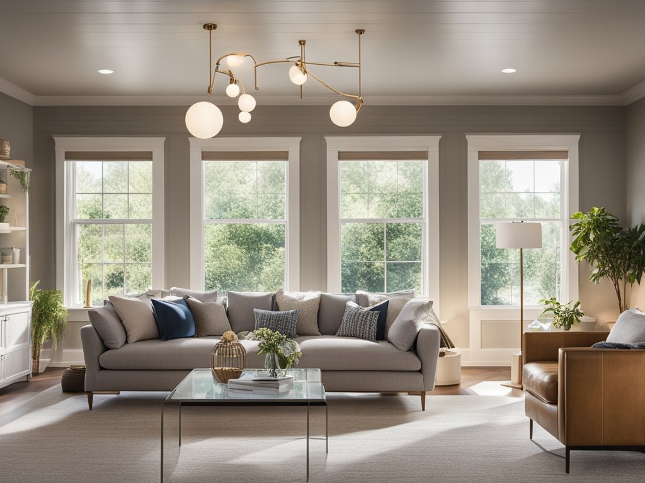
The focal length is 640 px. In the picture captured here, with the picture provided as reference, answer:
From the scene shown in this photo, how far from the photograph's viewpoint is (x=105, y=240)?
6.90 metres

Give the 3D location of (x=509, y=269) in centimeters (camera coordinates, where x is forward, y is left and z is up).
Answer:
(698, -203, -30)

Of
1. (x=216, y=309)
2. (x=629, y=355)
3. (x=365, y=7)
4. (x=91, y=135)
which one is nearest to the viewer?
(x=629, y=355)

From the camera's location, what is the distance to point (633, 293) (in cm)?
662

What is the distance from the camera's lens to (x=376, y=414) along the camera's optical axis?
4.88m

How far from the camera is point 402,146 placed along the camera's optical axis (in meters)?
6.88

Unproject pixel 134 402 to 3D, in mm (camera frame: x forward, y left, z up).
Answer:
(5171, 1540, -1323)

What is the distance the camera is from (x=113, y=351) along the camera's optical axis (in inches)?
197

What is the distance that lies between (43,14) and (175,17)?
90cm

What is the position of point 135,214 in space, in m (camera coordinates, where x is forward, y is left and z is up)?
(6.90, 2.04, 0.29)

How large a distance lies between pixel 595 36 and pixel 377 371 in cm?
309

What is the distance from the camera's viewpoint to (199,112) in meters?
3.63

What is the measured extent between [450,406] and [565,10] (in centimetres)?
308

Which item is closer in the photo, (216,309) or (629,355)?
(629,355)

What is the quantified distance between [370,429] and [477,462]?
0.90 meters

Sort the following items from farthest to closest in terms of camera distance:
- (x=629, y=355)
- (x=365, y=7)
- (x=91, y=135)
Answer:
(x=91, y=135) > (x=365, y=7) > (x=629, y=355)

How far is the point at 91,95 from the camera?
6.71m

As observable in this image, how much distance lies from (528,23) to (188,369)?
12.0 feet

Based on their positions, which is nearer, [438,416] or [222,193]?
[438,416]

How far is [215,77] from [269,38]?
4.34 ft

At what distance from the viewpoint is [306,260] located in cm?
687

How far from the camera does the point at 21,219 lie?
6.07 metres

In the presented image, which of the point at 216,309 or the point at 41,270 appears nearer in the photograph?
the point at 216,309
